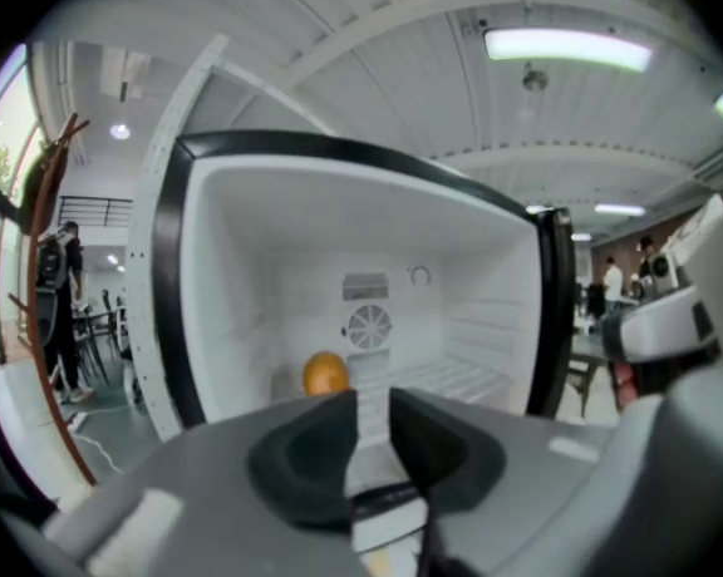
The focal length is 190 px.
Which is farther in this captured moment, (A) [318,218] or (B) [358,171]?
(A) [318,218]

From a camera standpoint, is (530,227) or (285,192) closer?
(285,192)

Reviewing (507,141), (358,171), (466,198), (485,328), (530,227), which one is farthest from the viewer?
(507,141)

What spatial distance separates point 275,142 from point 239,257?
0.110 metres

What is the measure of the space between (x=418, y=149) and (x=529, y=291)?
2574mm

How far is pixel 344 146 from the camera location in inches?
4.48

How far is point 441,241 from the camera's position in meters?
0.278

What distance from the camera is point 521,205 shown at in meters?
0.192

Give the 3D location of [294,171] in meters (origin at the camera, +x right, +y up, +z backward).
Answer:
(-0.043, 0.075, -0.107)

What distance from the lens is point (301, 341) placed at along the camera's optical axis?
30.1 centimetres

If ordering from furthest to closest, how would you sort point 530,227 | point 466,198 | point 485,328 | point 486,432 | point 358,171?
point 485,328 > point 530,227 > point 466,198 > point 358,171 > point 486,432

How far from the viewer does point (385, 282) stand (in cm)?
35.2

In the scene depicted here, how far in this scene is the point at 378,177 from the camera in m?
0.124

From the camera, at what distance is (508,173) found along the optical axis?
6.440 ft

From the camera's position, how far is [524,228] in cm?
20.2

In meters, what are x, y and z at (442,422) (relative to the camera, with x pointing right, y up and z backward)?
(0.031, -0.052, -0.060)

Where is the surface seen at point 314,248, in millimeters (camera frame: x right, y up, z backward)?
(-73, 62, -288)

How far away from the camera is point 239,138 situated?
92mm

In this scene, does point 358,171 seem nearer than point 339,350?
Yes

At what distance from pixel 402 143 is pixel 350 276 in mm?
2424

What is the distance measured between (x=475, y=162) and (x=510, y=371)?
8.781 ft

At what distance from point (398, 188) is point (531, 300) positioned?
247mm

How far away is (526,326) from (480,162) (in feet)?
8.661
